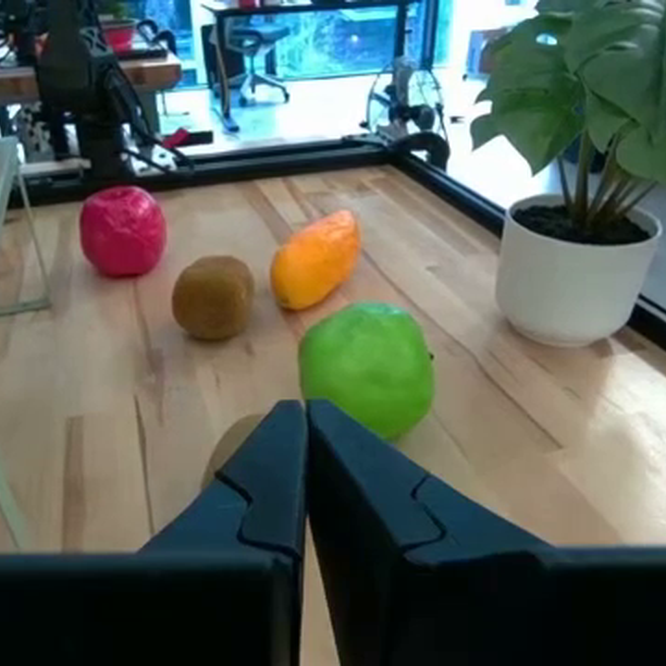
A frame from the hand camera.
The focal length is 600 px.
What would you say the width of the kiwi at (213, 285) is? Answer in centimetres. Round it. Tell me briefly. The kiwi at (213, 285) has a width of 6 centimetres.
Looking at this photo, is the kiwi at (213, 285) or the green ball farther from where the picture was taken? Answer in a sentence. As for the kiwi at (213, 285) and the green ball, the farther away is the kiwi.
